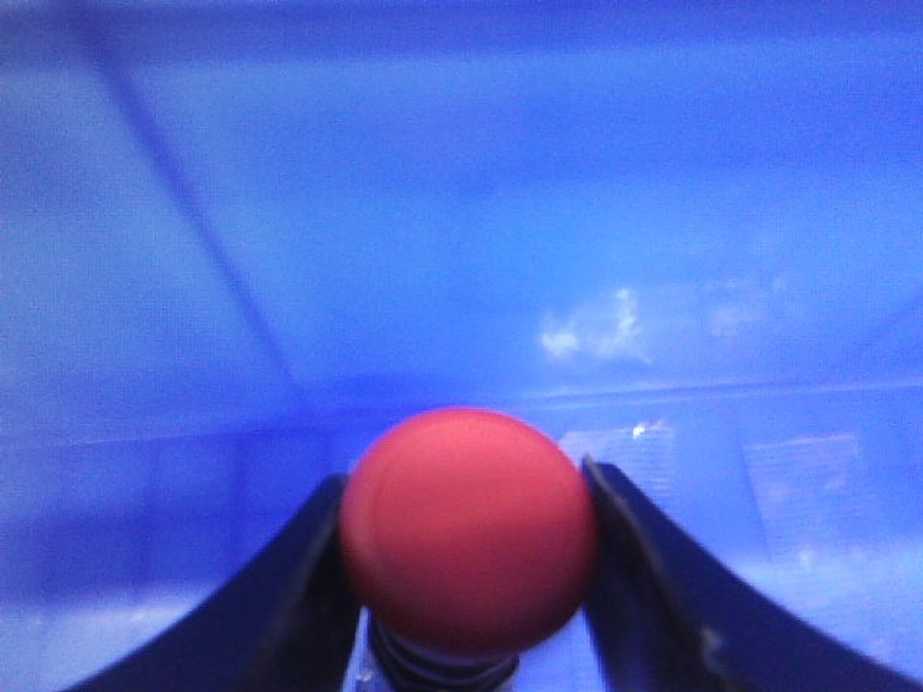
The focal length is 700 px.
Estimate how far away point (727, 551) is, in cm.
17.6
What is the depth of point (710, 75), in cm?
9.0
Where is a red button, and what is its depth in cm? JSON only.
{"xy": [469, 519], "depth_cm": 9.3}
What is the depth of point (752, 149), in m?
0.10
